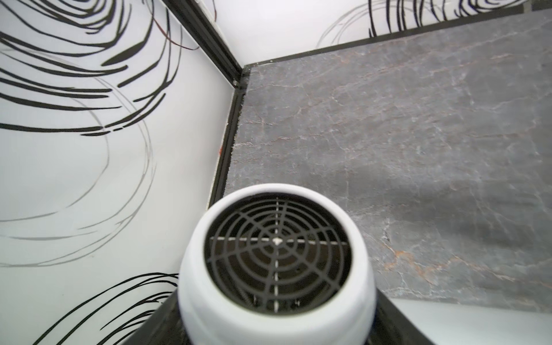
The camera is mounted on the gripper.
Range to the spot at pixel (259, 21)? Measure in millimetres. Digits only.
336
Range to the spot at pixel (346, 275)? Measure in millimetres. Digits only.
66
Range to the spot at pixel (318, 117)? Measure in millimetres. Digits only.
302
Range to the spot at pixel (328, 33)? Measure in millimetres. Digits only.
333
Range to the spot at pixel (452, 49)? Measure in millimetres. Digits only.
252
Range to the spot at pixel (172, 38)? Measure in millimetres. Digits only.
316
